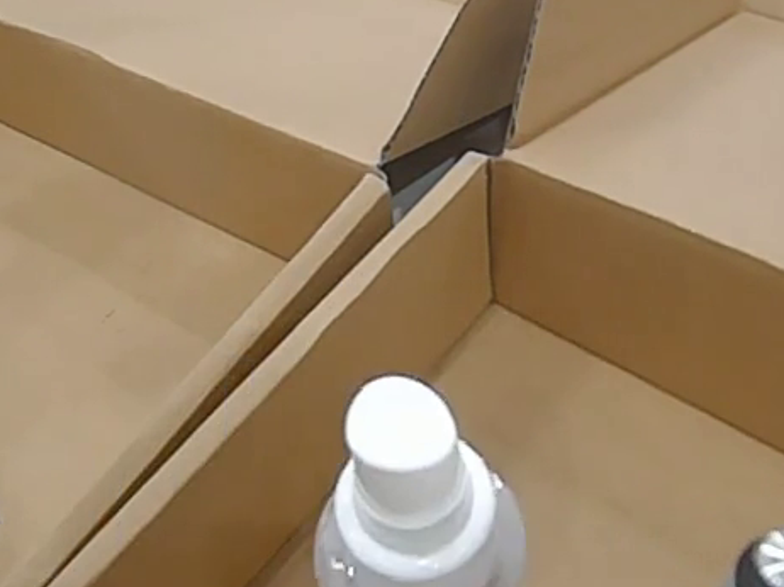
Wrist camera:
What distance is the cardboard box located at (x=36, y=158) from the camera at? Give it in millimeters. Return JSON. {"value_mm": 365}
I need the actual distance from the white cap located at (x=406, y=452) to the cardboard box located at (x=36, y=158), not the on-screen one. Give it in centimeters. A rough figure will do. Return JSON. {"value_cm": 32}
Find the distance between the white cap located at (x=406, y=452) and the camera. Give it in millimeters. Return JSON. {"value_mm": 109}
